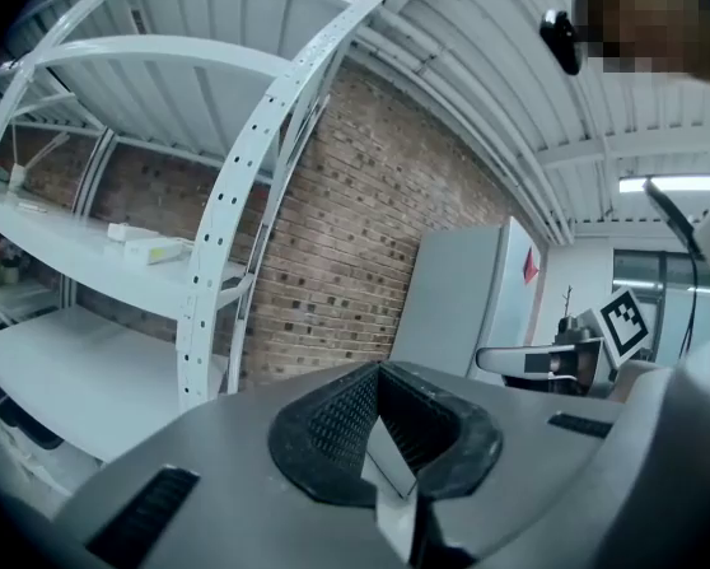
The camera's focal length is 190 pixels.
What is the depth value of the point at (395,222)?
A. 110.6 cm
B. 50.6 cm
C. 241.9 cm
A
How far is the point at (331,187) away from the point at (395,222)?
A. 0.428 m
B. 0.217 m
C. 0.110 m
A
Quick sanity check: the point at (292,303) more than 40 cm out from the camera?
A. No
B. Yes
B
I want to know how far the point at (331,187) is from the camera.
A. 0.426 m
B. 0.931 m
B
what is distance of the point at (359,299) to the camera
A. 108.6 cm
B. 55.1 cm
A
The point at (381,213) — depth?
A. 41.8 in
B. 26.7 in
A
